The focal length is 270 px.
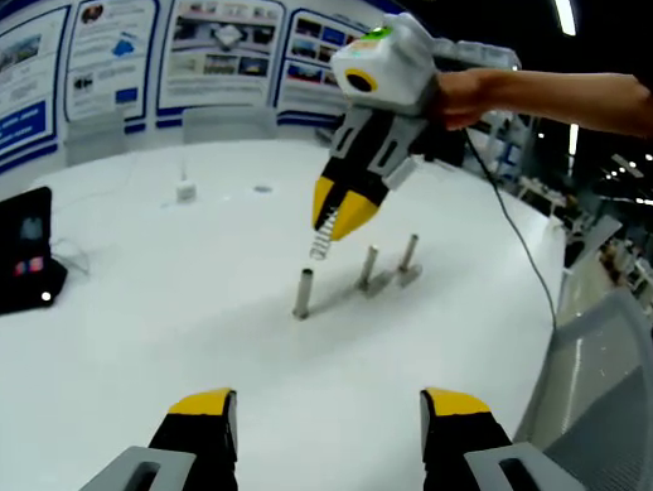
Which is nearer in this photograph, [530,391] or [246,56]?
[530,391]

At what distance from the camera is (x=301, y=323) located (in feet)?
0.857

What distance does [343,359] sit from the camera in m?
0.233

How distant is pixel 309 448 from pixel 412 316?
0.650 ft

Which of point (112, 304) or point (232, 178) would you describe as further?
point (232, 178)

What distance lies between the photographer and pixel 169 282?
0.271 meters

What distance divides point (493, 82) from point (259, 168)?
2.007 ft

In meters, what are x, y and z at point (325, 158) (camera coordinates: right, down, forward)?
(-0.002, -0.316, 0.937)

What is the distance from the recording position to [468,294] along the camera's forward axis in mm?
361

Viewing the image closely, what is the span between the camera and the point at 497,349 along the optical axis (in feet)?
0.884

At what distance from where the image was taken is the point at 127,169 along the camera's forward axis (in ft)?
1.914

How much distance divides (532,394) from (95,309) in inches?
20.12

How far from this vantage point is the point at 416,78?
16.4 centimetres

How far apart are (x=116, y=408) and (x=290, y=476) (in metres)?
0.147

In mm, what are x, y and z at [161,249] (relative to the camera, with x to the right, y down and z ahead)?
(-226, 1, 319)

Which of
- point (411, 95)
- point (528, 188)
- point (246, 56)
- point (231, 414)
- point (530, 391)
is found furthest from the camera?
point (528, 188)

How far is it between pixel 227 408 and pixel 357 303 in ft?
0.787

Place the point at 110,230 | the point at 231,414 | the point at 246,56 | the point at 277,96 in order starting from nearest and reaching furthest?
the point at 231,414 → the point at 110,230 → the point at 246,56 → the point at 277,96

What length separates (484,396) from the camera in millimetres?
207

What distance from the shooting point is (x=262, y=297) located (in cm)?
28.4

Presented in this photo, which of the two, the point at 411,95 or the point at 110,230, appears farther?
the point at 110,230

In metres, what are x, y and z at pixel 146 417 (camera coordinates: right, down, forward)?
(-0.139, 0.128, 0.139)

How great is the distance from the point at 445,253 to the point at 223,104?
2.057 m
